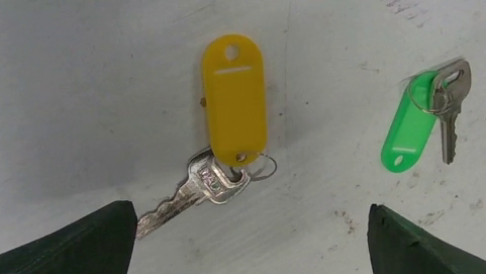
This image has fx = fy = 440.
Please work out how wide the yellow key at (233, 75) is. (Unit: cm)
Around 2.2 centimeters.

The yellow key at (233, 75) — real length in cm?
Around 4.9 centimeters.

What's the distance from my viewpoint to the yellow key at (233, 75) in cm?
Around 15.4 centimeters.

